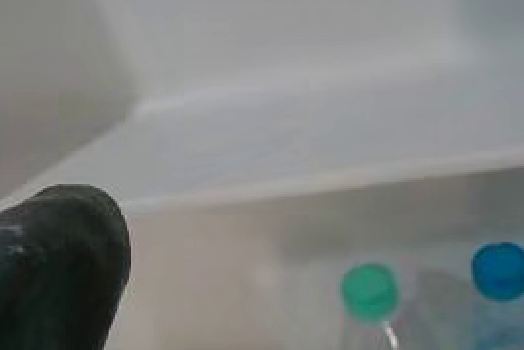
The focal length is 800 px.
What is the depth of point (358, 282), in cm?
43.2
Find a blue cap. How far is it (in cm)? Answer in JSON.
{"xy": [501, 262], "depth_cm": 41.1}
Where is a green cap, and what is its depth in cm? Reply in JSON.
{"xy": [372, 296], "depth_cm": 42.7}
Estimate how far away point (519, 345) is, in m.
0.438
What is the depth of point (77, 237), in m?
0.085
